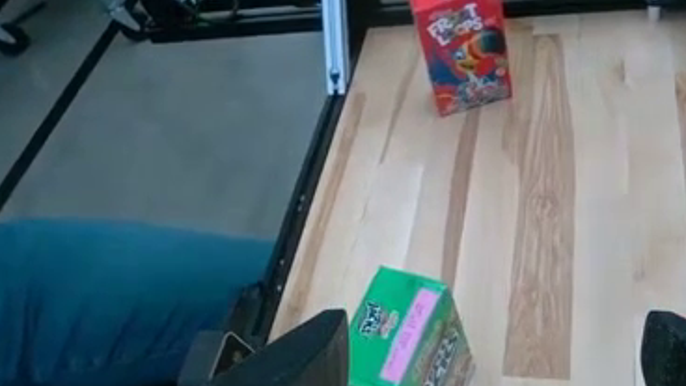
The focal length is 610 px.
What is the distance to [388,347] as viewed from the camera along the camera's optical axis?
1.037 feet

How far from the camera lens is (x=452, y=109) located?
58.9cm

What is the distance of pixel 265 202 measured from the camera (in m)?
1.803

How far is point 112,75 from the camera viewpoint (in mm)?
2488

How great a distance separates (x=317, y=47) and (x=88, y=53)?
1011 mm

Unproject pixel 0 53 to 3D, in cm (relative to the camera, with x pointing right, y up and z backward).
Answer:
(-141.6, 58.0, -283.8)

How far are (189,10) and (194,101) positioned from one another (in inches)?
57.79

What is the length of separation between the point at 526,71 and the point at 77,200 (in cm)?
178.8

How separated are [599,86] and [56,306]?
59.2cm

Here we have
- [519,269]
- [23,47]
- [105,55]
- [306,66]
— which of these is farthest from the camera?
[23,47]

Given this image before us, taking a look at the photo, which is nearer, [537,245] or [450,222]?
[537,245]

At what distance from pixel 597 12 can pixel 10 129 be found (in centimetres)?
233.6

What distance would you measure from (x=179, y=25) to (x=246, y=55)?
155.1cm

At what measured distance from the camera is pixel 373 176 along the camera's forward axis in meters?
0.572

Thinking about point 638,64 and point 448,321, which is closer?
point 448,321

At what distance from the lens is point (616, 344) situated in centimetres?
39.6

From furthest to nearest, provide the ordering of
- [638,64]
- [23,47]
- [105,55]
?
[23,47], [105,55], [638,64]

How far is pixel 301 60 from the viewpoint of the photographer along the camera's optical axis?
219.2 cm

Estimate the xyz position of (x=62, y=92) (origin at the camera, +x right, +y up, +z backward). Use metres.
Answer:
(-1.039, 0.373, -2.499)

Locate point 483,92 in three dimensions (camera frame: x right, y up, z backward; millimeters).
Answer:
(137, 97, -575)

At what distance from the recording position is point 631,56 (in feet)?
1.873

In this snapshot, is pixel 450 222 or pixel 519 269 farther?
pixel 450 222

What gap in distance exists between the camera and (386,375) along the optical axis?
307 millimetres
